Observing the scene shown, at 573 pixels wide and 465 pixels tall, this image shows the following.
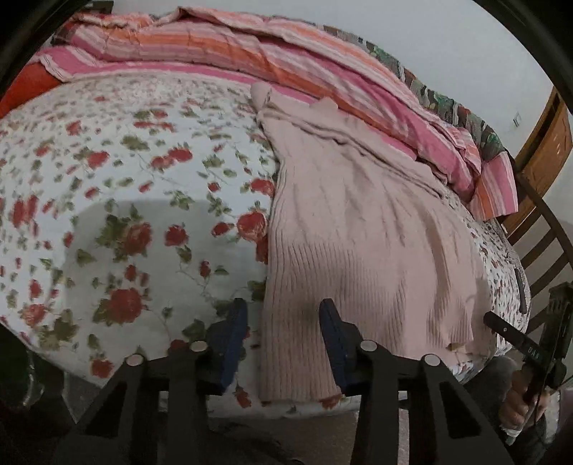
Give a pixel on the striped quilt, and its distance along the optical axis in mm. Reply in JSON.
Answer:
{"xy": [287, 68], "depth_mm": 376}

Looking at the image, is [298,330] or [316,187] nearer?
[298,330]

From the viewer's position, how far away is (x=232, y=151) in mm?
162

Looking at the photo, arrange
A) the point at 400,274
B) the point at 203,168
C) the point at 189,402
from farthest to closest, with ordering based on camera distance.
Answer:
the point at 400,274 → the point at 203,168 → the point at 189,402

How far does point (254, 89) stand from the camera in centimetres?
28.5

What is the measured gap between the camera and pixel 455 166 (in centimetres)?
52.2

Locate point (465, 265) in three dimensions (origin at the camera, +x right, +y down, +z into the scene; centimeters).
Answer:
(23.1, 2.1, 20.7)

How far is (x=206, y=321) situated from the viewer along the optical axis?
0.355 ft

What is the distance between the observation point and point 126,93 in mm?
194

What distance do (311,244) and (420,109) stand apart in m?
0.619

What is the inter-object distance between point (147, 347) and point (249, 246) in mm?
81

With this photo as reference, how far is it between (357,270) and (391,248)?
0.051 meters

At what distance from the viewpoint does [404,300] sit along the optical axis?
14.8 cm

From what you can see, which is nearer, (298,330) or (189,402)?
(189,402)

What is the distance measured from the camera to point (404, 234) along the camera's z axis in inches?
7.27

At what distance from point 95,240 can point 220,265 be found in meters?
0.080

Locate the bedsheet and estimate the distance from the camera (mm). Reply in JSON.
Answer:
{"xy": [118, 200], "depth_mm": 103}

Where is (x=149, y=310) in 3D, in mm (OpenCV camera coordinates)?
(-70, 33, 97)

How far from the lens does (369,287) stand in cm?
14.2
